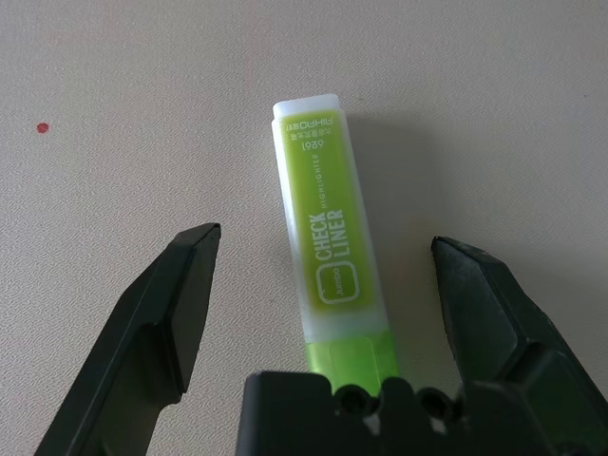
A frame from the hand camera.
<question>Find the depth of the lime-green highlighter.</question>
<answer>About 10.9 centimetres</answer>
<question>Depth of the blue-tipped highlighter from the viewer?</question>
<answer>Not found</answer>
